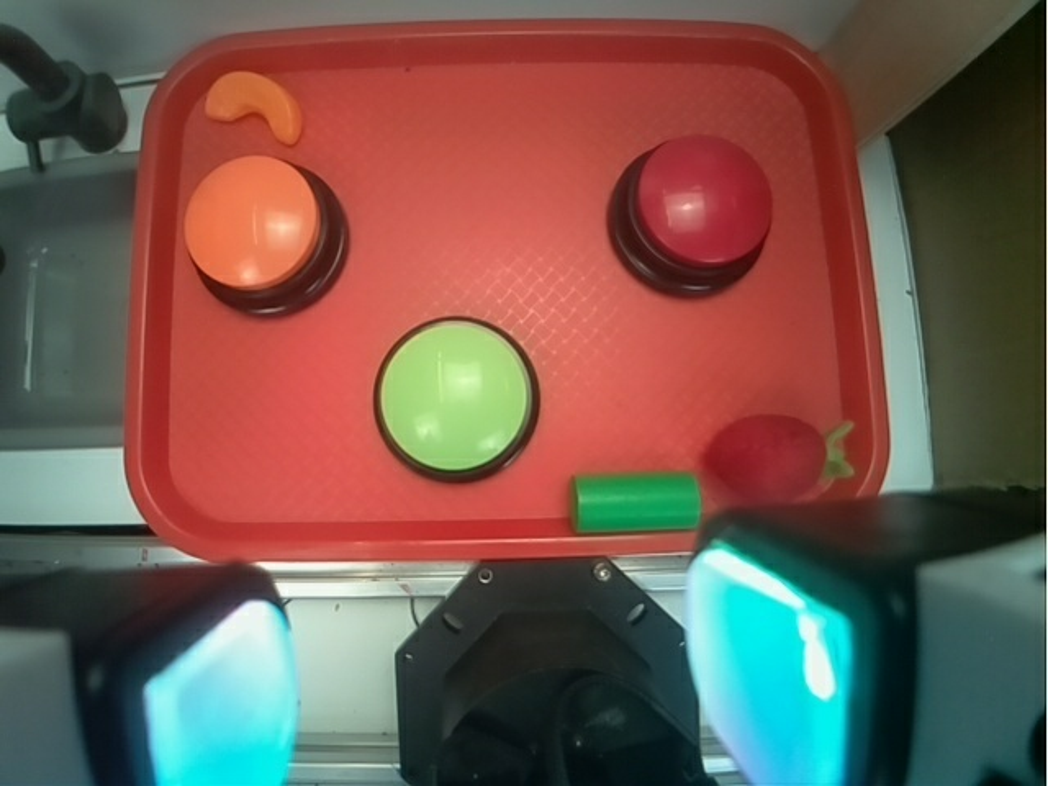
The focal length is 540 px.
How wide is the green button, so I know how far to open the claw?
78 mm.
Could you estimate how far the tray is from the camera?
290 mm.
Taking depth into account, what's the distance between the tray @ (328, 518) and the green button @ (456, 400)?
100 mm.
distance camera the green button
260 mm.
